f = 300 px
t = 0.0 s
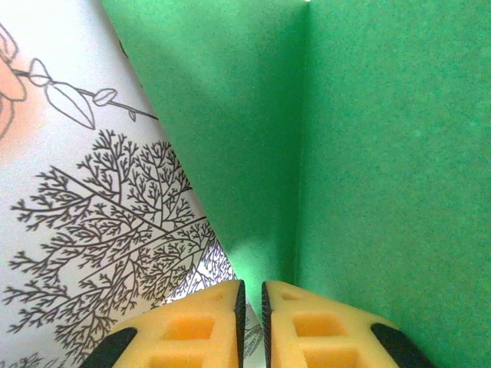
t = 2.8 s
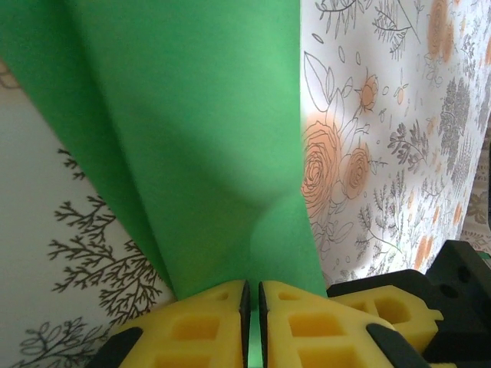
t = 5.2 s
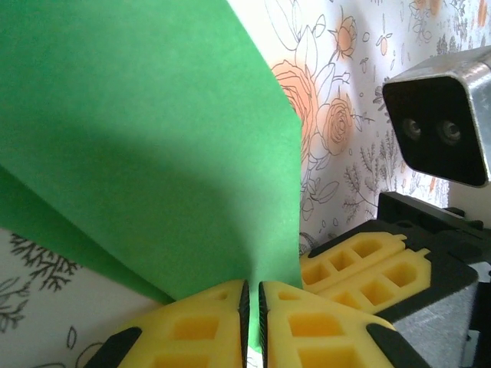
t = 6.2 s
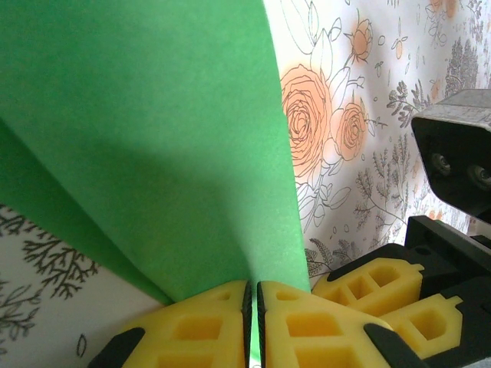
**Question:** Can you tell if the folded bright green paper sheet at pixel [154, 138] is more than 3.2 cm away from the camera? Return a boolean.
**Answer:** True

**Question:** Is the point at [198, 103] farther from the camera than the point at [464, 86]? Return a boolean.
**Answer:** False

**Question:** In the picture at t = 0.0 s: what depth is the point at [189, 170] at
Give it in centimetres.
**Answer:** Roughly 9.1 cm from the viewpoint.

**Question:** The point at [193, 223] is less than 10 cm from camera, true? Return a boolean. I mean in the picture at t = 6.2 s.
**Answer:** True

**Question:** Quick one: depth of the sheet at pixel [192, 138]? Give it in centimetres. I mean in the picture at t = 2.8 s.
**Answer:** Depth: 6.5 cm.

